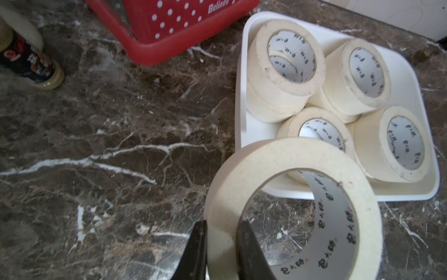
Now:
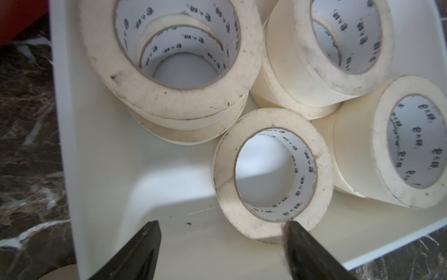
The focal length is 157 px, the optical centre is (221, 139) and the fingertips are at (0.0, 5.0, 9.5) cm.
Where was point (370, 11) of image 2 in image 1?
[378, 69]
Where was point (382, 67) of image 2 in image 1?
[384, 97]
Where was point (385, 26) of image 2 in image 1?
[386, 78]
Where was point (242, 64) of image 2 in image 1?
[316, 78]
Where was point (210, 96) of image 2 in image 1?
[302, 87]
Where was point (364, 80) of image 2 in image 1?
[374, 101]
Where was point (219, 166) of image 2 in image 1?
[290, 131]
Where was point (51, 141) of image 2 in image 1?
[193, 99]
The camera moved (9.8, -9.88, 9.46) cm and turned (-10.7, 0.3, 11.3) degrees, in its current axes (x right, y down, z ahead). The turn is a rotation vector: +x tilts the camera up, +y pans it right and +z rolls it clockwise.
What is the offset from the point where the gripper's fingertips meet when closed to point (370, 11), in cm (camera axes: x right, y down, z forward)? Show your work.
Match in image 1: (378, 69)
Lens distortion: small
Without the rotation = (378, 69) rotated by (10.7, -0.3, -11.3) degrees = (375, -4)
Shift in y = -4 − 11 = -15 px
Pixels from centre = -4 − 139 = -143 px
Depth = (focal length × move down − pixels from centre × move ahead) ÷ shift = (157 × (-9.88) − (-143) × 9.46) ÷ (-15) = (-1551.16 − (-1352.78)) ÷ (-15) = -198.38 ÷ (-15) = 13.2 cm
Right of the camera ≈ 12.6 cm
Down from the camera ≈ -10.1 cm
From the fingertips = (right, down, depth) − fingertips = (12.6, -10.1, 13.2) − (0.0, 5.0, 9.5) = (12.6, -15.1, 3.7) cm
Would the fingertips close on that exact spot? no
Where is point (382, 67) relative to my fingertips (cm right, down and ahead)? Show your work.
Match in image 1: (384, 97)
Lens distortion: small
Without the rotation = (384, 97) rotated by (10.7, -0.3, -11.3) degrees = (382, 29)
Shift in y = 29 − 67 = -38 px
Pixels from centre = 29 − 139 = -110 px
Depth = (focal length × move down − pixels from centre × move ahead) ÷ shift = (157 × (-9.88) − (-110) × 9.46) ÷ (-38) = (-1551.16 − (-1040.6)) ÷ (-38) = -510.56 ÷ (-38) = 13.4 cm
Right of the camera ≈ 13.8 cm
Down from the camera ≈ -5.8 cm
From the fingertips = (right, down, depth) − fingertips = (13.8, -5.8, 13.4) − (0.0, 5.0, 9.5) = (13.8, -10.8, 3.9) cm
Would the fingertips close on that exact spot? no
